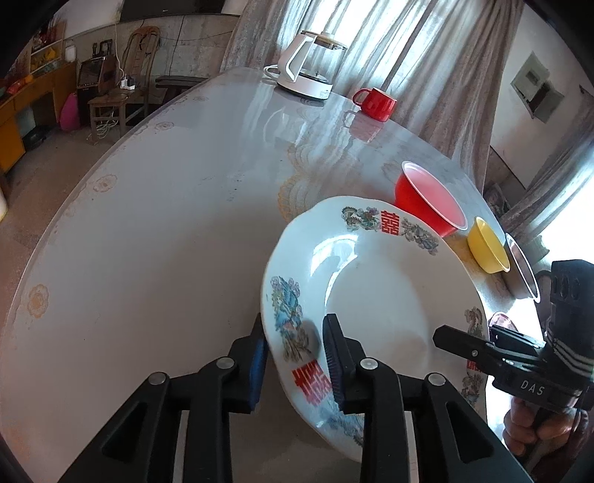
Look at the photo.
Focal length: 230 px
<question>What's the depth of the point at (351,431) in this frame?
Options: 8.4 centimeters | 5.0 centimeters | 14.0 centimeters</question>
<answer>8.4 centimeters</answer>
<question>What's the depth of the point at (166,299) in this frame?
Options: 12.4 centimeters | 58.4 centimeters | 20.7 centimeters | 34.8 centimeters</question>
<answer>12.4 centimeters</answer>
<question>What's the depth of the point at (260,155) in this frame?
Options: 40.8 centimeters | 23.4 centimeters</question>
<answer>23.4 centimeters</answer>
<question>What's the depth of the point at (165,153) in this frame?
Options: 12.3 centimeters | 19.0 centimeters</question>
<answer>19.0 centimeters</answer>
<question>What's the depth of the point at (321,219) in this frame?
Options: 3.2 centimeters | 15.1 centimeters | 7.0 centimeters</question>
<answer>15.1 centimeters</answer>
